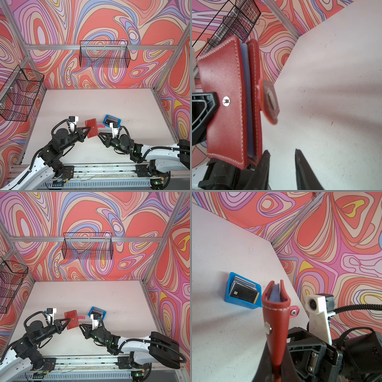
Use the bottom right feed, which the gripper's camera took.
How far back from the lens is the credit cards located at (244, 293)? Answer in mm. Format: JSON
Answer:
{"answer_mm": 338}
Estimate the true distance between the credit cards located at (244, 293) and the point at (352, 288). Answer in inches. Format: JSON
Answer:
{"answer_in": 24.7}
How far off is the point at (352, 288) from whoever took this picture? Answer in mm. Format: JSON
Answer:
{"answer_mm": 681}
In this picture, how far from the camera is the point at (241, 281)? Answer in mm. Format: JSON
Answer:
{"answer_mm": 350}
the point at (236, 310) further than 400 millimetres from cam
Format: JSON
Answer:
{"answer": false}
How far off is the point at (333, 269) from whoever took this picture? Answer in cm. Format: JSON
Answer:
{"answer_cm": 72.4}
